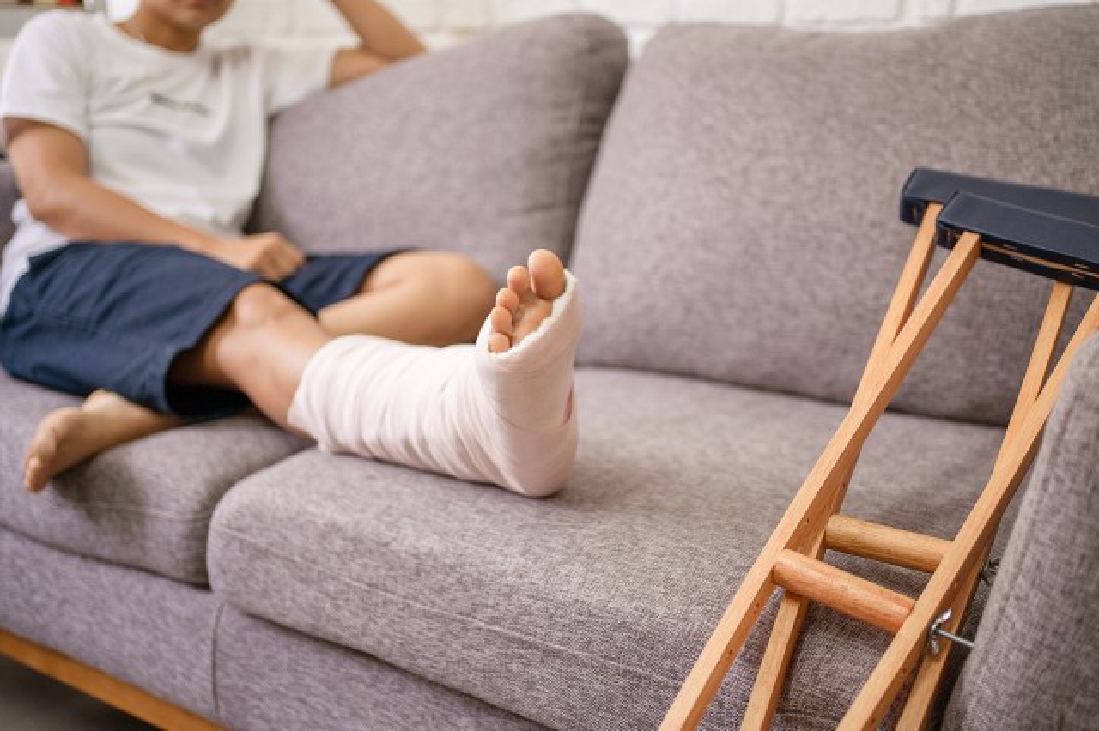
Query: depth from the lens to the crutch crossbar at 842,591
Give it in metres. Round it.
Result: 1.20m.
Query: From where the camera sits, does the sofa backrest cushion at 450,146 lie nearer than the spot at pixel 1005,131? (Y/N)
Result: N.
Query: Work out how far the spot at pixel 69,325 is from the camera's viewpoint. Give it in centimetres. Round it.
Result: 179cm.
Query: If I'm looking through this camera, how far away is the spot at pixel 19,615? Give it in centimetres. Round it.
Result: 176cm.
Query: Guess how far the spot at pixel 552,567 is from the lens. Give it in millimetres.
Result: 1329mm.
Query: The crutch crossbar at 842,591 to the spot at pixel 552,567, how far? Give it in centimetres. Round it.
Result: 26cm.
